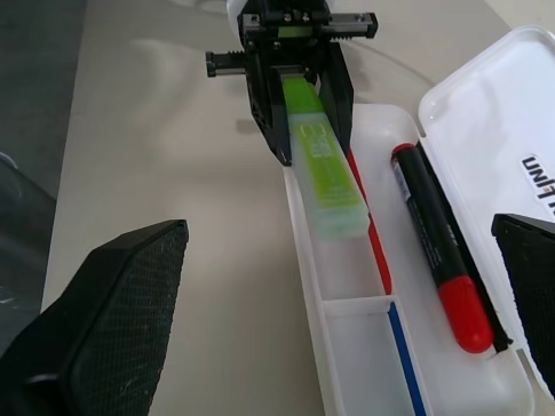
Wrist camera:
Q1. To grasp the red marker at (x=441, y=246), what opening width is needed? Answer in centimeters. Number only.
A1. 1.8

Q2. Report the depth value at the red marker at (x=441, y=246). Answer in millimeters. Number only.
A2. 238

